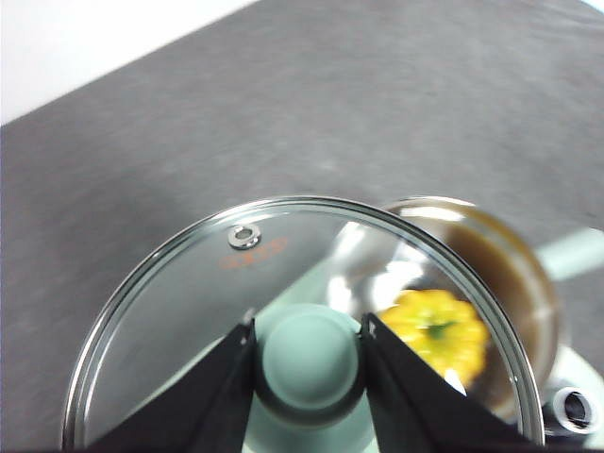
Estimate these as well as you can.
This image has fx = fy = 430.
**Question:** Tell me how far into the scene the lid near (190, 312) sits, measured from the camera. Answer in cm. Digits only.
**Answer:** 16.6

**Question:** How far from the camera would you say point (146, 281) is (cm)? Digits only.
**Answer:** 16.3

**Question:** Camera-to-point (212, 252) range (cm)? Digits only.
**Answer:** 17.3

